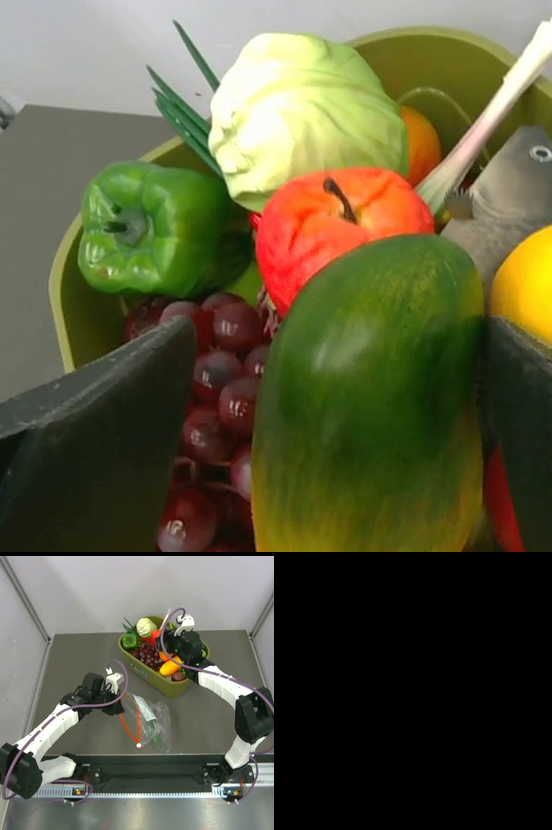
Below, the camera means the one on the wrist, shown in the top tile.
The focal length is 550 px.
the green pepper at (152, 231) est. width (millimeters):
84
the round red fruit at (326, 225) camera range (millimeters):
181
